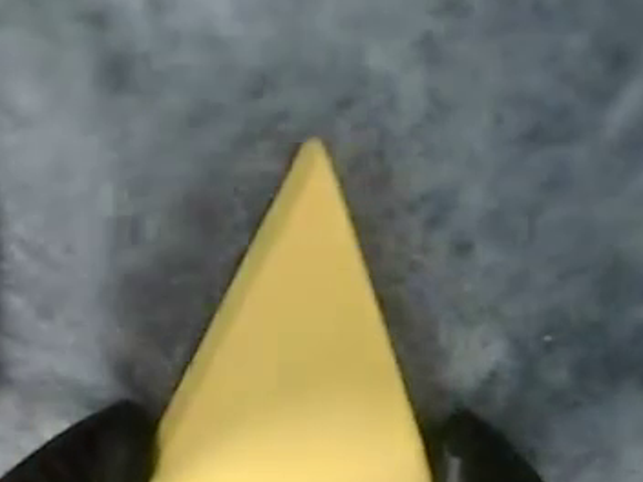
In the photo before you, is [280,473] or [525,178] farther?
[280,473]

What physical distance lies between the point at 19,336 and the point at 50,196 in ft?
0.076

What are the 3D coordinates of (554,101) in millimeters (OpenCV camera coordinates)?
(24, -15, 91)

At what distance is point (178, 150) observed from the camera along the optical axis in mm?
94

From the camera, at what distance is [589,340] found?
0.354ft

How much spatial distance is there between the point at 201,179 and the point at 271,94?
13 millimetres

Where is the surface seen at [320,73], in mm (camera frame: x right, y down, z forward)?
(0, -18, 89)

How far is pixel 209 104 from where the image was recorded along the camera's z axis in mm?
91

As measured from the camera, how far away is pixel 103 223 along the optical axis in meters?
0.099

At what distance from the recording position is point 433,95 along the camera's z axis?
0.090m

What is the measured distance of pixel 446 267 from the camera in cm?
10.3

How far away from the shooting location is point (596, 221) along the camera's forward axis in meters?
0.099

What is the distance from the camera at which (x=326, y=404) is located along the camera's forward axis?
11.3 cm

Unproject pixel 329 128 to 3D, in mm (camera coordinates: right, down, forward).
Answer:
(1, -12, 92)

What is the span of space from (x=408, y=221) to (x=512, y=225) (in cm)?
1.2

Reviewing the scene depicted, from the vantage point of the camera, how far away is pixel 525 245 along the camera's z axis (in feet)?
0.330

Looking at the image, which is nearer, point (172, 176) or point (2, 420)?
point (172, 176)

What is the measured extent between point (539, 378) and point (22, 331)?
0.069 metres

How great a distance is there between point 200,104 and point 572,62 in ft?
0.127

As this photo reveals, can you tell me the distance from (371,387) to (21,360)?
0.049 m
